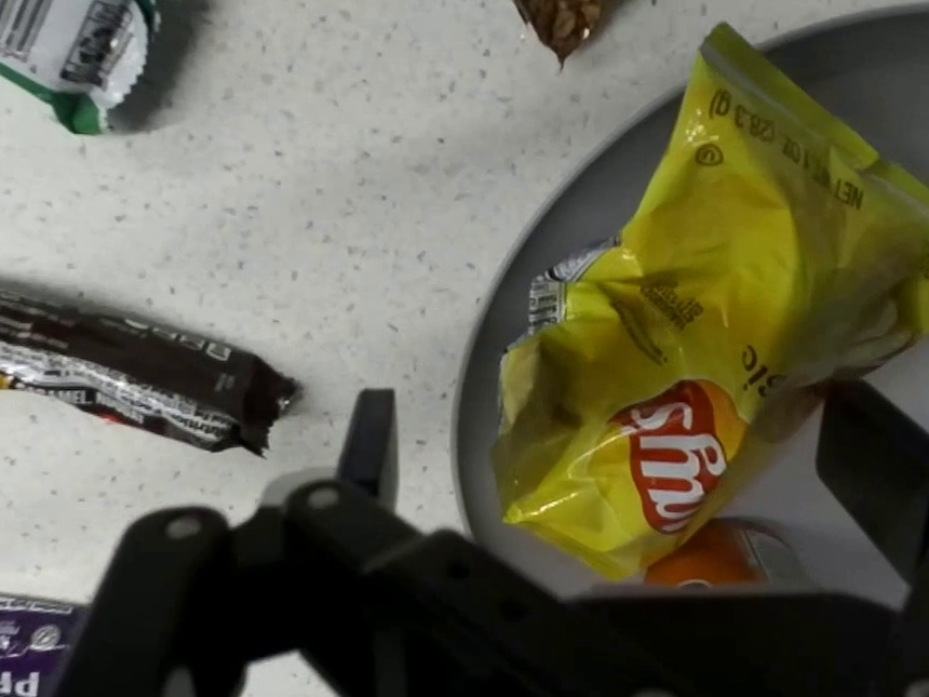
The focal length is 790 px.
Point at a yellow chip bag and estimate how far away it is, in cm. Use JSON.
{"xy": [792, 258], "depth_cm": 17.7}
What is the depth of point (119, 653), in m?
0.09
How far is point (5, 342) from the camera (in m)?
0.23
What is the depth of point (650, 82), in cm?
22.4
